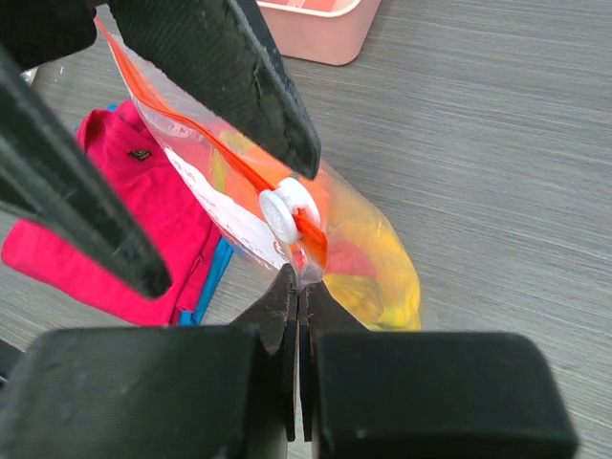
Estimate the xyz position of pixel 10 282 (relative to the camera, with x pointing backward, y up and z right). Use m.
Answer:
(-0.430, -0.062, -0.346)

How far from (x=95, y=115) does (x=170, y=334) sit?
1.457 feet

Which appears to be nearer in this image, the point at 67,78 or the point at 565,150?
the point at 565,150

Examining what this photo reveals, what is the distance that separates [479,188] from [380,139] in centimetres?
11.1

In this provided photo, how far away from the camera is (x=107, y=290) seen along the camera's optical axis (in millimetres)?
353

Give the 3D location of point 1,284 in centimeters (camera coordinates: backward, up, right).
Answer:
(-43.2, -6.5, -35.7)

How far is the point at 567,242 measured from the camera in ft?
1.09

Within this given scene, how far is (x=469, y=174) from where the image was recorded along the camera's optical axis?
1.200 ft

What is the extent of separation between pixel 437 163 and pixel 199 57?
0.33 metres

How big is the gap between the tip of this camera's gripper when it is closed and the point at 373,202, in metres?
0.24

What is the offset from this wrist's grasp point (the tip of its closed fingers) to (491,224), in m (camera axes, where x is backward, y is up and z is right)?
(-0.199, 0.023, 0.175)

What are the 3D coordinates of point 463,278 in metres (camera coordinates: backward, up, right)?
(-0.339, -0.045, 0.142)

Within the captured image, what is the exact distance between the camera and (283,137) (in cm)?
8.6

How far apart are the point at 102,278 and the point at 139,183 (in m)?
0.10

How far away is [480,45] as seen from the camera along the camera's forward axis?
0.41 meters

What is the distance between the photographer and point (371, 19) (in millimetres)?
423

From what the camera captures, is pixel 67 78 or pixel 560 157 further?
pixel 67 78

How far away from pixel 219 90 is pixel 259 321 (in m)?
0.06

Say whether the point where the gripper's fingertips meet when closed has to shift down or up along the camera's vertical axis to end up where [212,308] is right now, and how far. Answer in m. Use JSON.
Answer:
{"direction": "down", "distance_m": 0.062}

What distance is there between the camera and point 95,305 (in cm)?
36.0

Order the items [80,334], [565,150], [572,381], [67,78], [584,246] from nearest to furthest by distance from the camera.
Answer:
[80,334] → [572,381] → [584,246] → [565,150] → [67,78]

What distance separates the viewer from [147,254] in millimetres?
64

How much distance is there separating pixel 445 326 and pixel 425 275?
48mm

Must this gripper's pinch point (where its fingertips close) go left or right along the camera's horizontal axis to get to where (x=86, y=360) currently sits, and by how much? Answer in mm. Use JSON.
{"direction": "left", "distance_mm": 17}

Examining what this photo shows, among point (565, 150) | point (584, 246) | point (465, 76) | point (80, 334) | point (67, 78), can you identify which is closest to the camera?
point (80, 334)

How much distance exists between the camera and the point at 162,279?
0.216 ft

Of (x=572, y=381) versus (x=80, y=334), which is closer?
(x=80, y=334)
